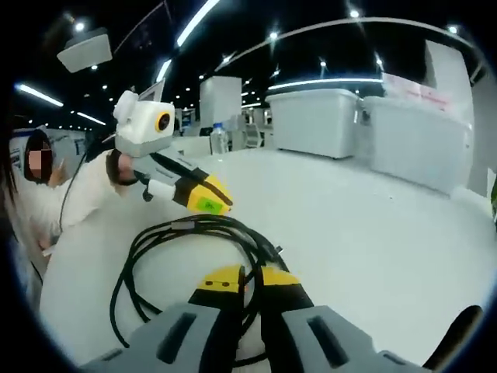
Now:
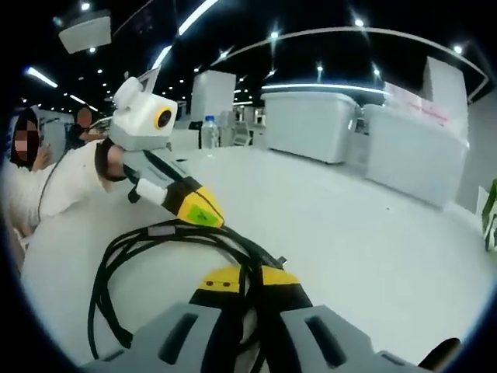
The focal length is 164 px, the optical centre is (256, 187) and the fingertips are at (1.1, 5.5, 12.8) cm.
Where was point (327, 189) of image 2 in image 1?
[333, 183]
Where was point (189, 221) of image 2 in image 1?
[198, 212]
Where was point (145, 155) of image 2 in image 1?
[152, 158]
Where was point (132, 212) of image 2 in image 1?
[148, 210]
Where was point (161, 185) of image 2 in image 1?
[169, 182]
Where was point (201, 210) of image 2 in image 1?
[208, 201]
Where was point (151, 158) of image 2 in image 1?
[157, 158]
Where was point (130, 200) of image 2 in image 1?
[145, 200]
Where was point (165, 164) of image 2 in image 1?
[172, 161]
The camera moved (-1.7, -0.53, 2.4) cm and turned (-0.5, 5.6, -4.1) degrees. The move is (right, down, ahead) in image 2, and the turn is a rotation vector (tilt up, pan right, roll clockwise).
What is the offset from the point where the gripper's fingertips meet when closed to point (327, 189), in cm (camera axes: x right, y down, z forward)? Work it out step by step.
Same point in image 1: (333, 183)
Lens distortion: too large to triangulate
Depth: about 33.8 cm
Right of the camera: about 15.7 cm
Down from the camera: about 0.5 cm
From the fingertips = (right, down, depth) - fingertips = (15.7, 0.5, 33.8) - (1.1, 5.5, 12.8) = (14.6, -5.0, 21.0) cm
Between the fingers? no
